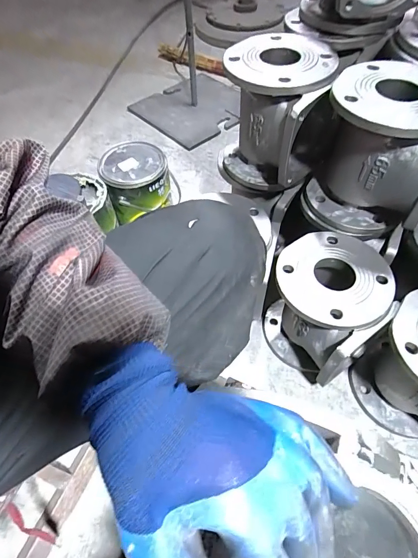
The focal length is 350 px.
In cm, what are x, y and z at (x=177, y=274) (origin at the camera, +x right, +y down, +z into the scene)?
(-2.7, -0.4, 29.5)

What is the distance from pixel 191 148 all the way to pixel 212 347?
2.834ft

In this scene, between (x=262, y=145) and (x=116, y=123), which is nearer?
(x=262, y=145)

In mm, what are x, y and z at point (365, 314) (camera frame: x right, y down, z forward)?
(231, 52, 512)

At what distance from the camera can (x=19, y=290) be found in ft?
0.728

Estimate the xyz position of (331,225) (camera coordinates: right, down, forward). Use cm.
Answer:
(21.1, -9.3, 59.9)

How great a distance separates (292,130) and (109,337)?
44.5 centimetres

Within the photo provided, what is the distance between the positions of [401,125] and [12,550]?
0.818 metres

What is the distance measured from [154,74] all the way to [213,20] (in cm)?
31.8

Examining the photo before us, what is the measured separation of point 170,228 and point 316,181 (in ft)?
1.381

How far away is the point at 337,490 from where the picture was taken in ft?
0.673

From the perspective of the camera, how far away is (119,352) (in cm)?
19.6

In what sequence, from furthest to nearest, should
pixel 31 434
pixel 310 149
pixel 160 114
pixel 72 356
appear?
pixel 160 114 > pixel 310 149 > pixel 31 434 > pixel 72 356

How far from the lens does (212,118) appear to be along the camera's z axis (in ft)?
3.637

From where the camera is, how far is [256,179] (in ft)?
2.155

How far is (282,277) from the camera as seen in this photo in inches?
21.90

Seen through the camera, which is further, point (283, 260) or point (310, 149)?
point (310, 149)

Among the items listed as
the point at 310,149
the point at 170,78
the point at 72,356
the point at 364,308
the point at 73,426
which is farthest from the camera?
the point at 170,78

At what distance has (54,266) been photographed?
24.0 centimetres

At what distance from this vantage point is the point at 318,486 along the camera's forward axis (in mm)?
187

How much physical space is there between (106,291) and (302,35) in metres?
0.589

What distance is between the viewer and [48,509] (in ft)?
1.724

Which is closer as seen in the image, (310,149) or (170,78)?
(310,149)
